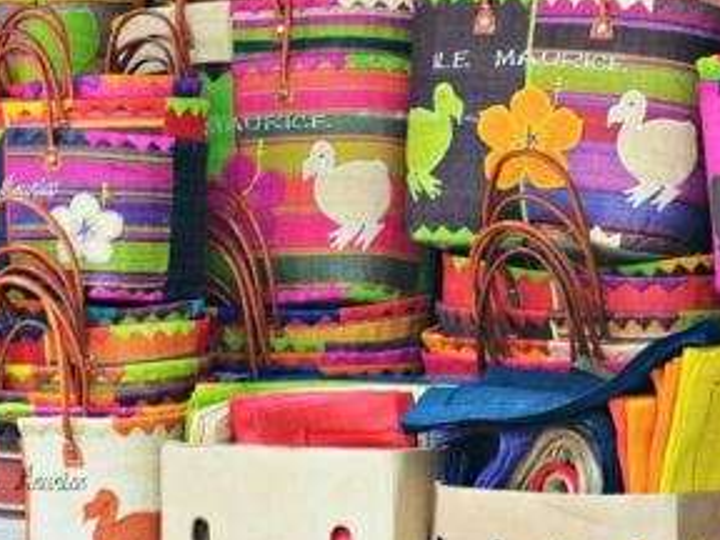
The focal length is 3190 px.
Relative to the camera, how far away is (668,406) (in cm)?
528

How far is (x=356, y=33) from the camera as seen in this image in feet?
20.6

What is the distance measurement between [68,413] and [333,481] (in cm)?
58

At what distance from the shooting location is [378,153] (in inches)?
247

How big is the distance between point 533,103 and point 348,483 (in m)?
0.83

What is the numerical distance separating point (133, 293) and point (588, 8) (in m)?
1.00

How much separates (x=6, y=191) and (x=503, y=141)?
93 cm

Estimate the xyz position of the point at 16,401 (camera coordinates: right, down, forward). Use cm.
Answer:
(-64, 25, 599)

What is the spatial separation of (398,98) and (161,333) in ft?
2.35

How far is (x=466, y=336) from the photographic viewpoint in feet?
19.9

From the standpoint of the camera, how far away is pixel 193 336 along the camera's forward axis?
6.03 metres

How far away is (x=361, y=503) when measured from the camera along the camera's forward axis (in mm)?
5547

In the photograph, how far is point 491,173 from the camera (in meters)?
5.89

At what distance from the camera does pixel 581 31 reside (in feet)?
19.2

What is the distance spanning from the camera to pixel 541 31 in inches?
232

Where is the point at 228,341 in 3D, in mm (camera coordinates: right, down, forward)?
(-259, 141, 6319)

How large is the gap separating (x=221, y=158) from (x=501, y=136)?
0.71 m

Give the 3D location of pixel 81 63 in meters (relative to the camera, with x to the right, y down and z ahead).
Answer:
(-0.57, -0.42, 6.51)
